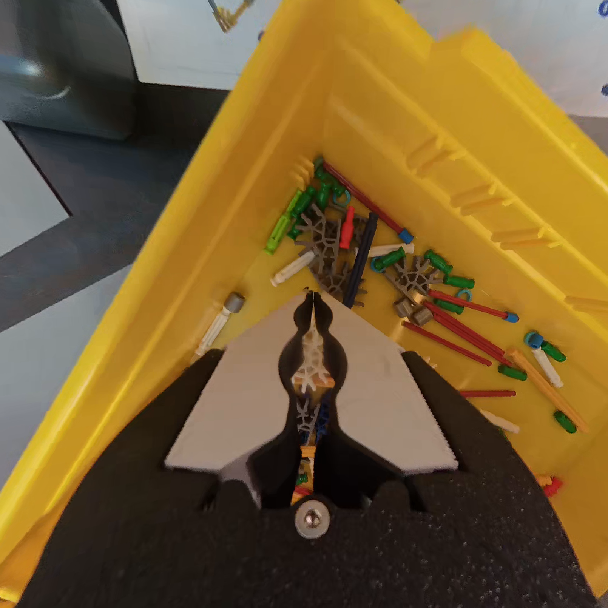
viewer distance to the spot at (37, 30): 4 in
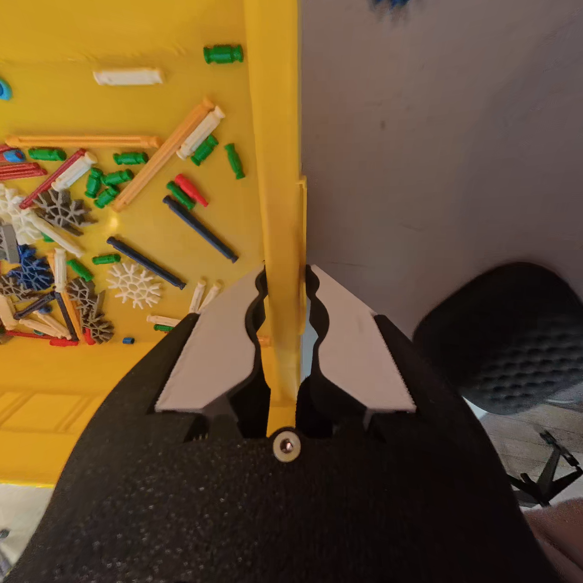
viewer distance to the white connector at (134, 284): 8 in
